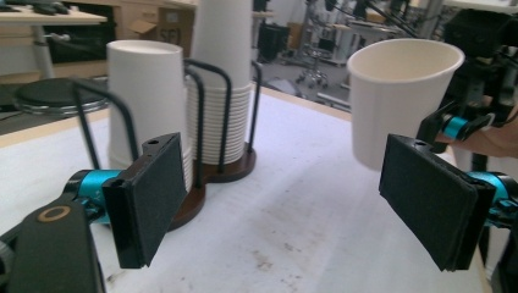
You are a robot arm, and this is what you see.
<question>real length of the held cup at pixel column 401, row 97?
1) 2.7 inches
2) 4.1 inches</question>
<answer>2</answer>
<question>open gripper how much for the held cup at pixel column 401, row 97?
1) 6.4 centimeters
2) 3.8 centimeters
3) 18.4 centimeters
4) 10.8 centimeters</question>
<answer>1</answer>
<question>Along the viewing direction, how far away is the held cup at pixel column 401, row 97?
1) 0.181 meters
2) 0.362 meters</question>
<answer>1</answer>
